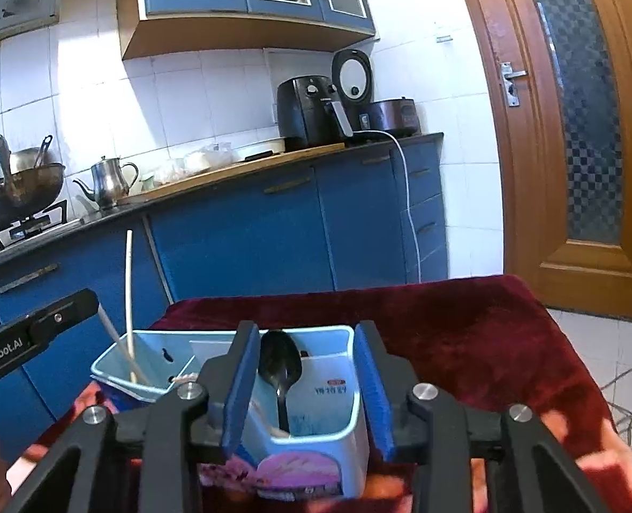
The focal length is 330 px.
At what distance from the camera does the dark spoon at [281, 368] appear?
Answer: That's 200 millimetres.
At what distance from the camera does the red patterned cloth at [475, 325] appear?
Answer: That's 343 millimetres.
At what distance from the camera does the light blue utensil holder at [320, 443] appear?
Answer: That's 163 millimetres.
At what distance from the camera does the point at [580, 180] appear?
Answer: That's 934 millimetres.
